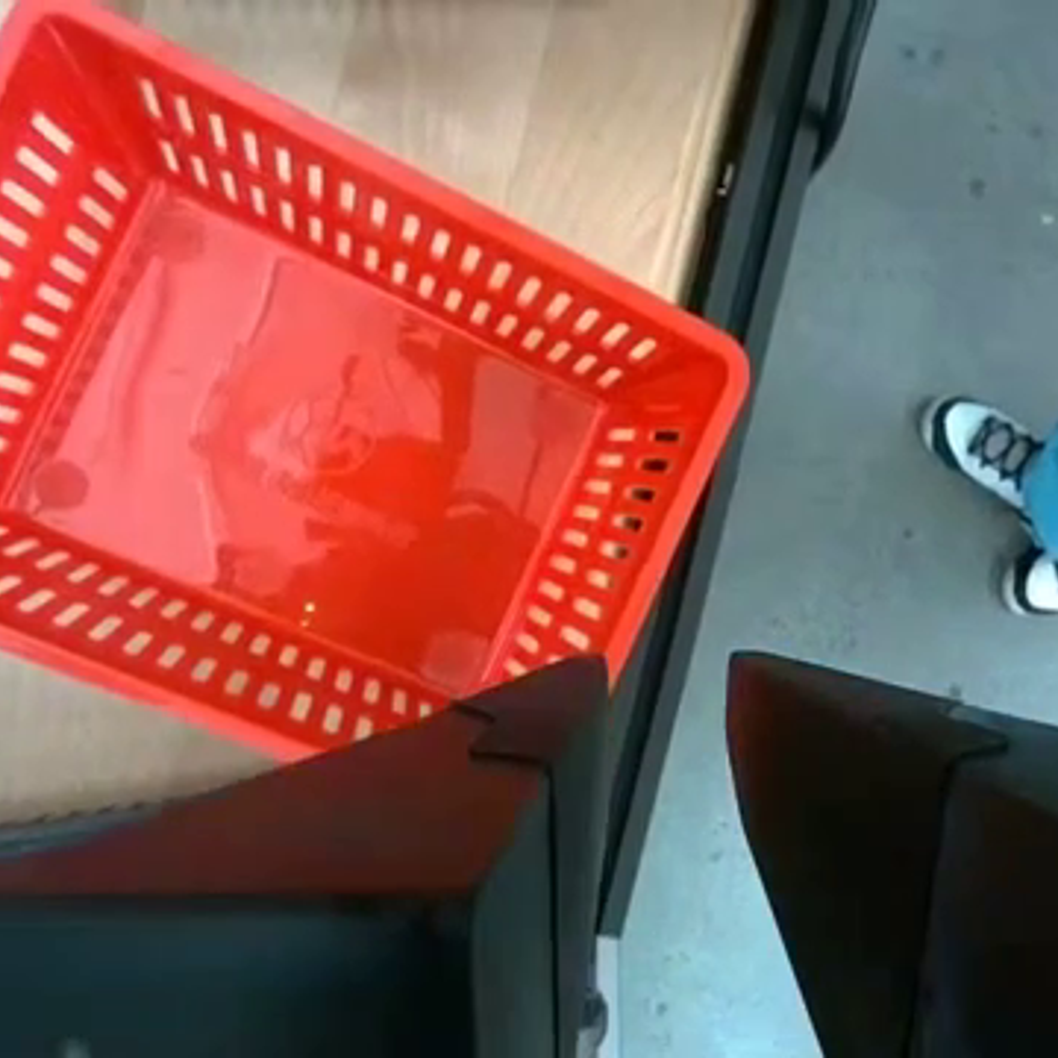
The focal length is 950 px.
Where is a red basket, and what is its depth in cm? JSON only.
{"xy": [263, 442], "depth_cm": 24.0}
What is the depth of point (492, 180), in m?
0.25
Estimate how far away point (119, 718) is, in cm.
23.5
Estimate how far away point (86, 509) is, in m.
0.23
